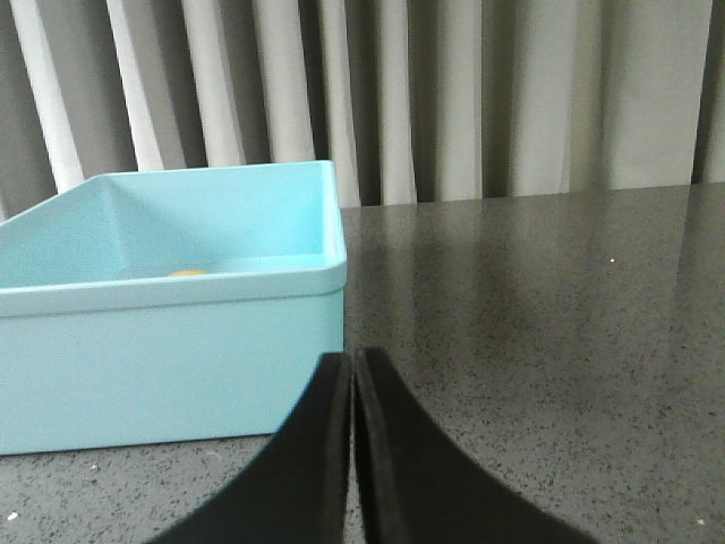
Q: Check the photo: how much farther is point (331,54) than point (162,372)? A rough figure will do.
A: roughly 41 cm
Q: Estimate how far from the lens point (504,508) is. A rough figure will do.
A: roughly 6 cm
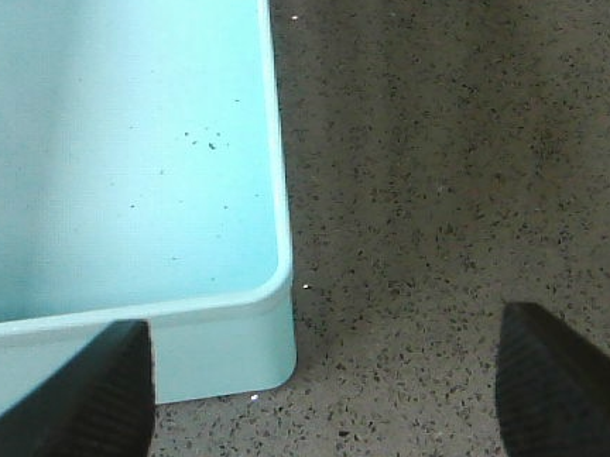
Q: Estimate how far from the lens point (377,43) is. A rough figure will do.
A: roughly 41 cm
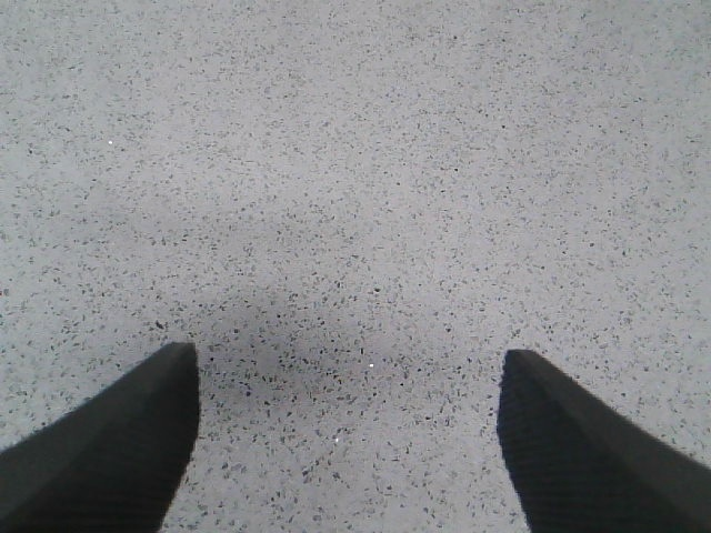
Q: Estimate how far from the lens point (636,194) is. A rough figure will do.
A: roughly 35 cm
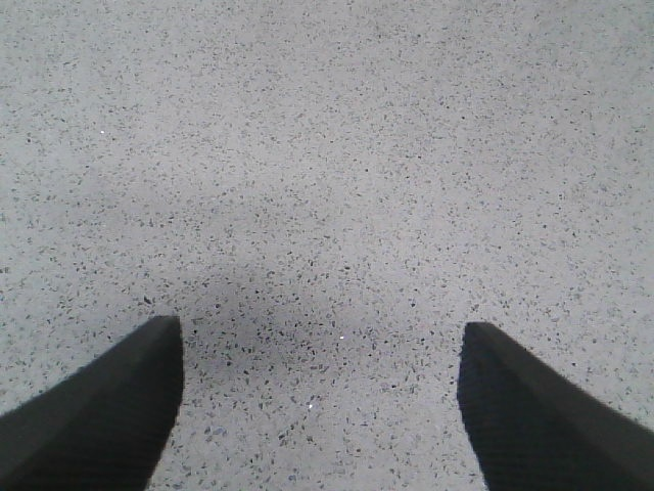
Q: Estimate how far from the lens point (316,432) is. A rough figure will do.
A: roughly 26 cm
